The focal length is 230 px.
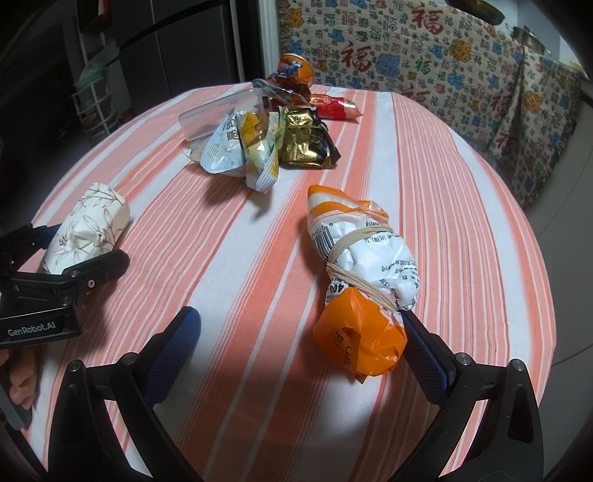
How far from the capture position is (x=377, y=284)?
9.3 centimetres

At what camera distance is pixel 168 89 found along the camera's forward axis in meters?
0.85

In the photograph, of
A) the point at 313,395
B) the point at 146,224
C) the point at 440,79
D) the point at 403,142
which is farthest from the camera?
the point at 440,79

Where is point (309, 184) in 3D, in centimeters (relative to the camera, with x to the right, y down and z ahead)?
(1.1, -4.5, 16.7)

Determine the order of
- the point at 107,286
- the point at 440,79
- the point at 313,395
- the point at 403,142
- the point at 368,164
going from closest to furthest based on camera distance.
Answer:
the point at 313,395, the point at 107,286, the point at 368,164, the point at 403,142, the point at 440,79

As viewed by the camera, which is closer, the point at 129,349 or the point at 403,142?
the point at 129,349

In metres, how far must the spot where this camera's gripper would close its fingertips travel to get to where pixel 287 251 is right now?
0.03

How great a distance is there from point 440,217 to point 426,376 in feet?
0.39

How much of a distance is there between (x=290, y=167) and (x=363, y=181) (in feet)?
0.20

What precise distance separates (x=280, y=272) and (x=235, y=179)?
0.307ft

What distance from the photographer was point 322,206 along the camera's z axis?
0.381ft

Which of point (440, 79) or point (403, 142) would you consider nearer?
point (403, 142)

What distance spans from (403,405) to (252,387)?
7.1cm

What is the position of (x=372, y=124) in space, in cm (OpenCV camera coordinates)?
(9.2, -14.4, 23.4)

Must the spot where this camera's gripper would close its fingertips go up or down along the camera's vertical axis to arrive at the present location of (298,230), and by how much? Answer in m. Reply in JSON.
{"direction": "up", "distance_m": 0.045}

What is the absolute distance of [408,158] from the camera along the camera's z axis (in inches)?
7.44

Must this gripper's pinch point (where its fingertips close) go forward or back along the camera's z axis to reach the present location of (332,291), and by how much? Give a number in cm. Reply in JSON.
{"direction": "back", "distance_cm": 3.4}

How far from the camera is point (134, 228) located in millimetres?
145

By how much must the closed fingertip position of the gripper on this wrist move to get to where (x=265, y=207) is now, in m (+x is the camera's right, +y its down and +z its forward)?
(-0.021, -0.061, 0.023)

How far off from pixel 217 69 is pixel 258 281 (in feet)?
3.43

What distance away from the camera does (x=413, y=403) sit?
76mm

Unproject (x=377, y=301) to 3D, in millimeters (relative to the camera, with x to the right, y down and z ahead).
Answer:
(35, 24, 89)

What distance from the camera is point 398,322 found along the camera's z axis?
0.09m

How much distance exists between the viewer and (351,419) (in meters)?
0.08

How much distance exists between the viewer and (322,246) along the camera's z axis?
0.357 ft

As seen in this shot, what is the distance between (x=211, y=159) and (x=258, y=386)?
0.431 ft
